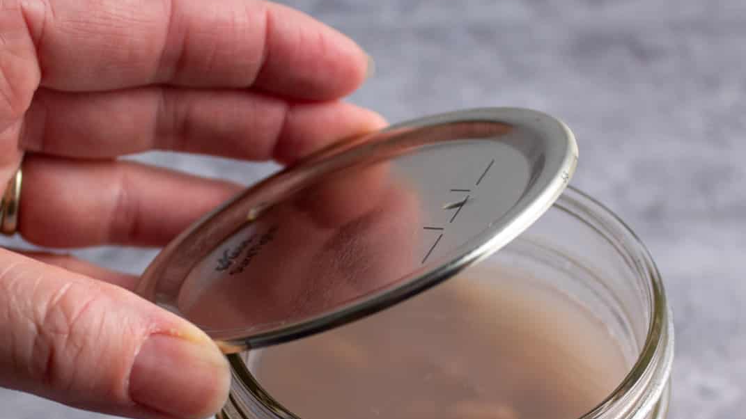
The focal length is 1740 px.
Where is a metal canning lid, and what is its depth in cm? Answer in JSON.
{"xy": [361, 225], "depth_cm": 33.6}
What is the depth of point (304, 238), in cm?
33.9
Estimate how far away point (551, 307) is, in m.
0.37
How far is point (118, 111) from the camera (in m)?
0.40
